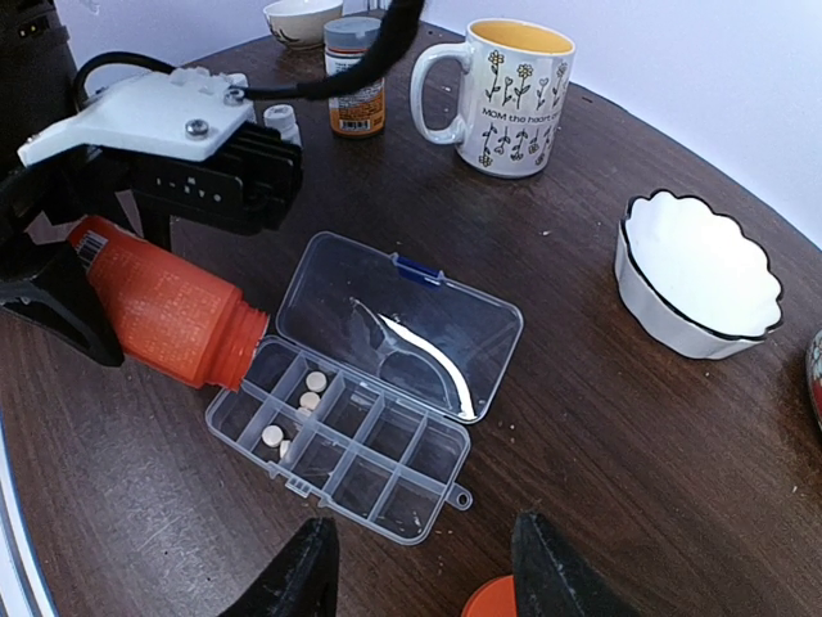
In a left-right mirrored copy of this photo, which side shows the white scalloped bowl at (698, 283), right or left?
left

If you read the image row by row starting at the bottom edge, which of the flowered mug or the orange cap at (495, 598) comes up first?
the orange cap

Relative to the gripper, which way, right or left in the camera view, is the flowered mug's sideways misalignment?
right

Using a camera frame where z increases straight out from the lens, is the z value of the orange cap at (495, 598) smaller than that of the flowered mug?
yes

